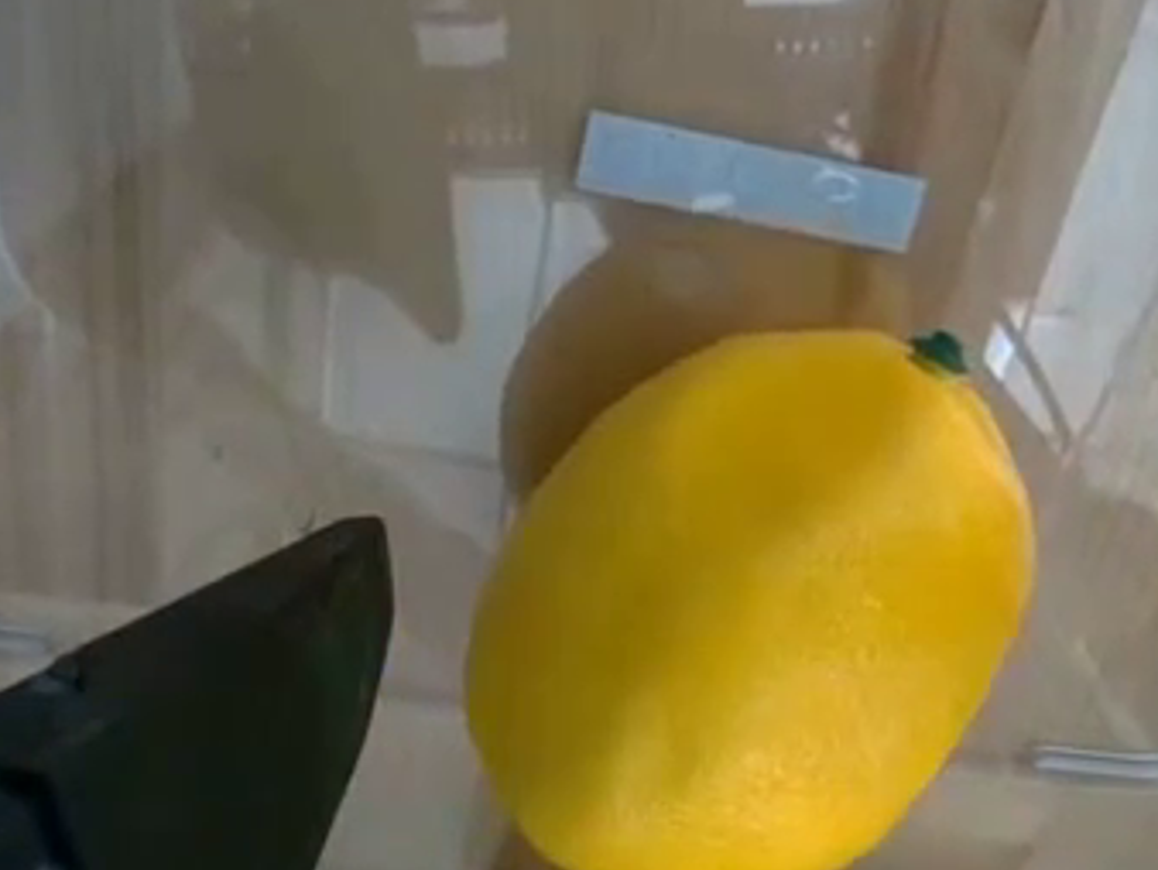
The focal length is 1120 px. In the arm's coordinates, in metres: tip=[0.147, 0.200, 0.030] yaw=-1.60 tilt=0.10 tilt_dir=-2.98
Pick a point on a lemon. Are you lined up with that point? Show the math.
Lemon: at (752, 611)
Where the gripper would land: (794, 571)
Gap right in the image ≈ -0.005 m
Gap up in the image ≈ 0.005 m, after correcting for the viewing angle (in raw pixels, the point is below the landing spot)
Image right, in the arm's axes = (cos(yaw), sin(yaw)) = (cos(-1.60), sin(-1.60)) = (-0.029, -1.000)
Image up, in the arm's axes = (-sin(yaw), cos(yaw)) = (1.000, -0.029)
Move = gap right * image right + gap up * image up = -0.005 * (-0.029, -1.000) + 0.005 * (1.000, -0.029) = (0.005, 0.005) m
Target = tip + move = (0.147, 0.200) + (0.005, 0.005) = (0.152, 0.205) m
Length of the move = sqrt(0.005^2 + 0.005^2) = 0.007 m
Lined up (within 0.02 m)? 0.007 < 0.02, so yes
